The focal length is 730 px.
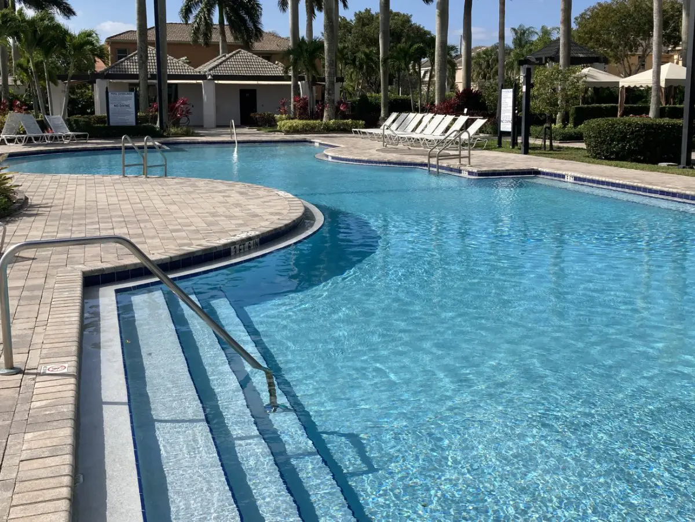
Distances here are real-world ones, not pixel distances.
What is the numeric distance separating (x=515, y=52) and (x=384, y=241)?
209 ft

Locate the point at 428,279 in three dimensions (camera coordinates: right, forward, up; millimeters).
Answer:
(819, 7336, -189)

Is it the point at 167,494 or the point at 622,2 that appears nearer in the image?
the point at 167,494

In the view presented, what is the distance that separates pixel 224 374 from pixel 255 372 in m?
0.21

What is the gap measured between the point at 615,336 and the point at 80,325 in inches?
156

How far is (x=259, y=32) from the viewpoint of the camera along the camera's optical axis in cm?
4741

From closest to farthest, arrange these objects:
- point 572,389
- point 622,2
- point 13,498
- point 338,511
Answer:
point 13,498 → point 338,511 → point 572,389 → point 622,2

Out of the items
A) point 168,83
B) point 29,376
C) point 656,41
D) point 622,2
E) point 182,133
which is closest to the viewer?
point 29,376

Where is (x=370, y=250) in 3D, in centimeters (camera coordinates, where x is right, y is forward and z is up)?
(28, 867, 12)

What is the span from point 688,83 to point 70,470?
14432 mm

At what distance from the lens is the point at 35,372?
158 inches

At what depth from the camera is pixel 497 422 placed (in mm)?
4199

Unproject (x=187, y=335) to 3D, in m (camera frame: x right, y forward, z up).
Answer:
(-1.23, 5.59, -0.57)

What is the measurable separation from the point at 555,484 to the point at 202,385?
7.33ft

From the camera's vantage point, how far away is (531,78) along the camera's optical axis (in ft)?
62.0

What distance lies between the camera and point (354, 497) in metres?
3.43

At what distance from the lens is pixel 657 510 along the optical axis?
3303mm

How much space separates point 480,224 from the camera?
10320mm

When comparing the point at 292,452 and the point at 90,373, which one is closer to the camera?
the point at 292,452

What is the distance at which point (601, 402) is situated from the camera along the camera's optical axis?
176 inches

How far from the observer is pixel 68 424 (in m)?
3.36

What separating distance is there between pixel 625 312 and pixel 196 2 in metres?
44.3

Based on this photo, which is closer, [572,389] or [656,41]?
[572,389]
